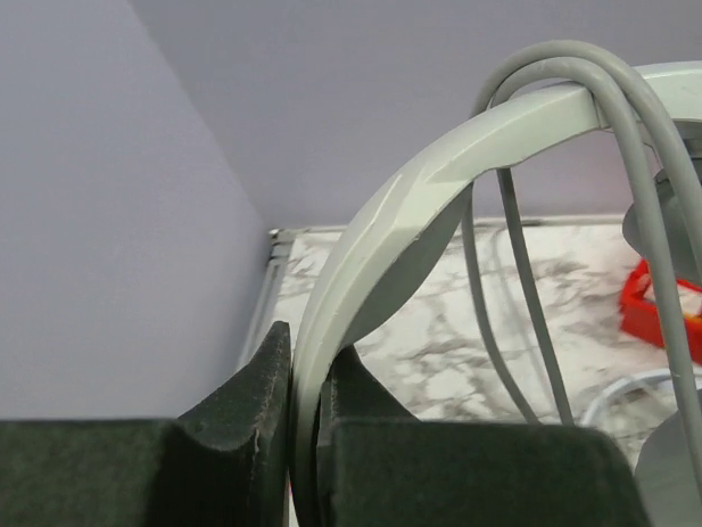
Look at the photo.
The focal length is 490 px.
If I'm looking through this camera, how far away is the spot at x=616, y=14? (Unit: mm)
485
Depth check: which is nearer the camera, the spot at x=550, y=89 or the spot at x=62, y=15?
spot at x=550, y=89
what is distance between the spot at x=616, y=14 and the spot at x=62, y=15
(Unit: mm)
537
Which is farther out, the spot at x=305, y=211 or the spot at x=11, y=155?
spot at x=305, y=211
